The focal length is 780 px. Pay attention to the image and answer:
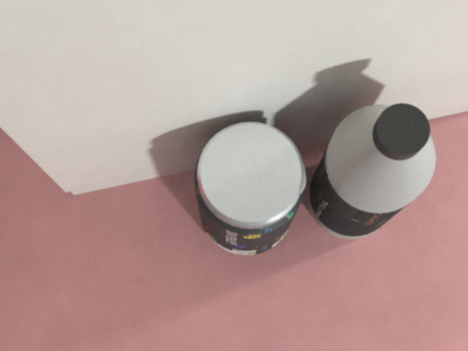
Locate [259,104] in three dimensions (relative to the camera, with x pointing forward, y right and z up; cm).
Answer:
(49.9, 1.6, 4.5)

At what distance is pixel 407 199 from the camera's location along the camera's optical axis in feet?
1.580

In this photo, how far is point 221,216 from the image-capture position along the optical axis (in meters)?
0.486

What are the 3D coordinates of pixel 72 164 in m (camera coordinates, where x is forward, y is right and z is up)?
(0.537, -0.112, 0.007)

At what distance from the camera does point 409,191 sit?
18.75 inches

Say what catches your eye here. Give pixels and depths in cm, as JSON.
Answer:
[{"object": "jar", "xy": [248, 187], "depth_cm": 48.8}]

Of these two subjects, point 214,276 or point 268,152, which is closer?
point 268,152

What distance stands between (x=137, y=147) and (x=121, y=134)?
0.036 metres

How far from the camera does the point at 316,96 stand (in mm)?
510

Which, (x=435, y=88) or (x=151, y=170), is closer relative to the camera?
(x=435, y=88)

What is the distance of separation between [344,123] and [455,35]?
0.085 metres

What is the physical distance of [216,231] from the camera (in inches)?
21.16

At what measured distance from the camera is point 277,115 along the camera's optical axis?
1.746 ft

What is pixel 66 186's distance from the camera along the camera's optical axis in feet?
1.941

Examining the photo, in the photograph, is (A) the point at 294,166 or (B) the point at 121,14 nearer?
(B) the point at 121,14

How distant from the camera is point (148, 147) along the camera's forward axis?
0.537 m

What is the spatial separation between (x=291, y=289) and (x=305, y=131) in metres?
0.123

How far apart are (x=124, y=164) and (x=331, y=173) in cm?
15.9
